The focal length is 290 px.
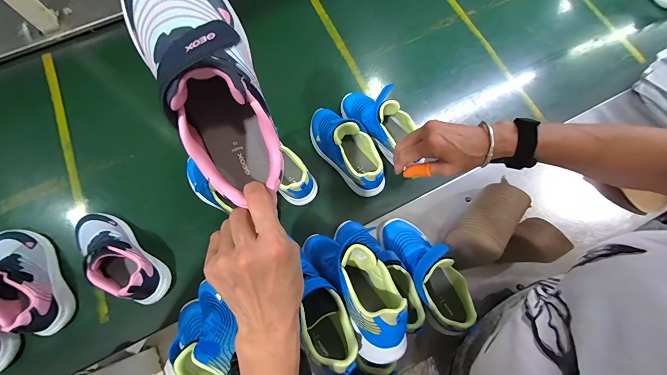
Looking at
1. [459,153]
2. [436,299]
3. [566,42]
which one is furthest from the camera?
[566,42]

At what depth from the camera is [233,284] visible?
0.740 ft

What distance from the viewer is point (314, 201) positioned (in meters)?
0.636

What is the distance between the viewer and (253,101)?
0.738 feet

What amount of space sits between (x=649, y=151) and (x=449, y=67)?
499 millimetres

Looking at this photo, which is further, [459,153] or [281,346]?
[459,153]

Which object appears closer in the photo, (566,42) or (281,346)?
(281,346)

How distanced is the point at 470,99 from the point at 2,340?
1.070 metres

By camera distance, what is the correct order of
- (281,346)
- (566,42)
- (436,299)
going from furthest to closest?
(566,42), (436,299), (281,346)

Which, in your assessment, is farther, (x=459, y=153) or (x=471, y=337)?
(x=471, y=337)

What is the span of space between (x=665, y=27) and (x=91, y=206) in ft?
5.070

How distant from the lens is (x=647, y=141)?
30.4cm

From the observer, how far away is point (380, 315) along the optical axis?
1.179ft

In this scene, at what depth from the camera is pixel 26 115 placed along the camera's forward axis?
0.721 meters

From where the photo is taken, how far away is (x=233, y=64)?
0.790 feet

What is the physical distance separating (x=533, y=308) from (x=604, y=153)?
18.9cm

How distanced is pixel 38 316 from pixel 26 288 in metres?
0.053

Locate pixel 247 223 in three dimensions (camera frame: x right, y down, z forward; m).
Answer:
(-0.070, 0.029, 0.236)

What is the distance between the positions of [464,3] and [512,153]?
72.0 centimetres

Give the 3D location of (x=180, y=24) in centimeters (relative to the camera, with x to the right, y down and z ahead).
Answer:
(-12.1, -12.9, 23.1)

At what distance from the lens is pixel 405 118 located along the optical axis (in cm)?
61.0

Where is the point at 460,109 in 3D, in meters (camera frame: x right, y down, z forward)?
(0.314, -0.194, 0.721)

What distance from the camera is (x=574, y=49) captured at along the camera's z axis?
797 millimetres
